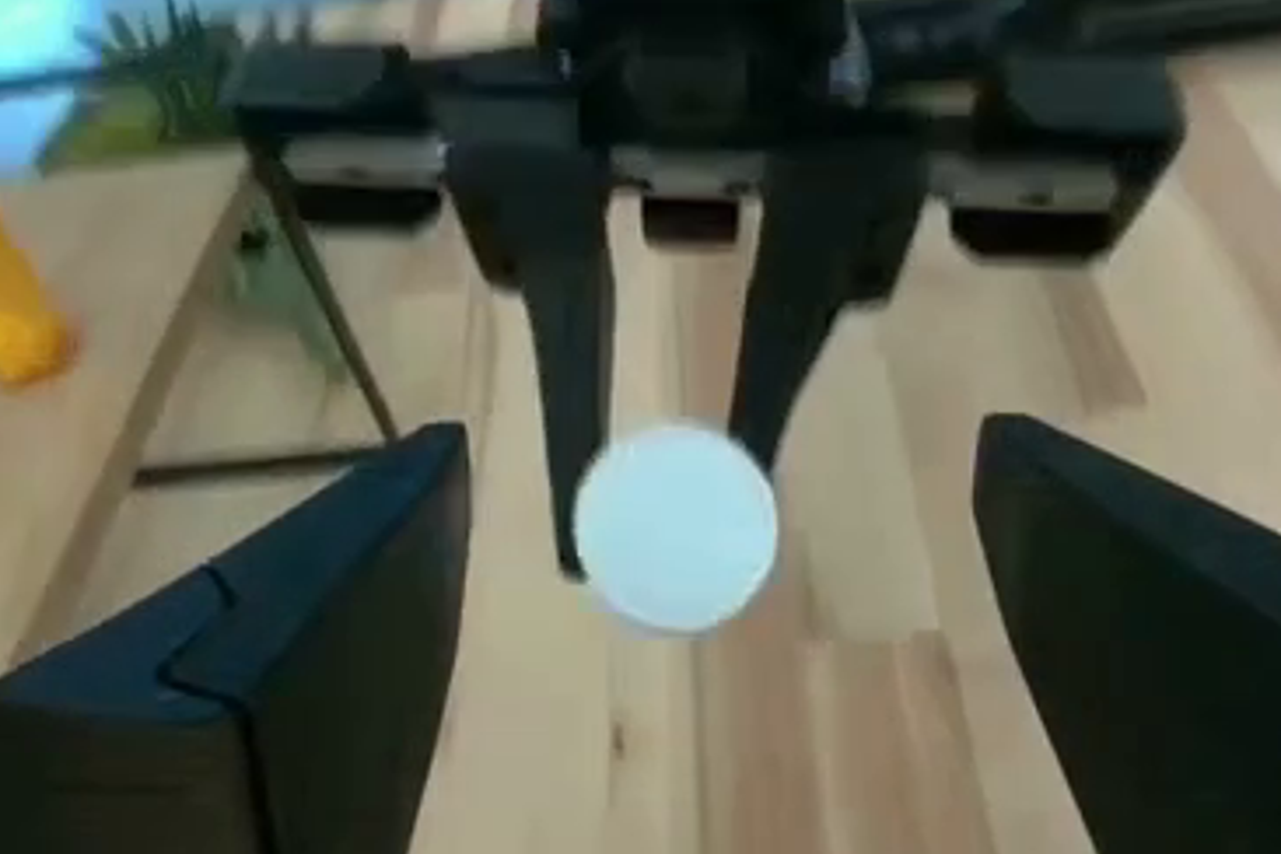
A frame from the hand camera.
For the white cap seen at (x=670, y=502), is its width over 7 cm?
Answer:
no
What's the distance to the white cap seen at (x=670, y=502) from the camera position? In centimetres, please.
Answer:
15.1
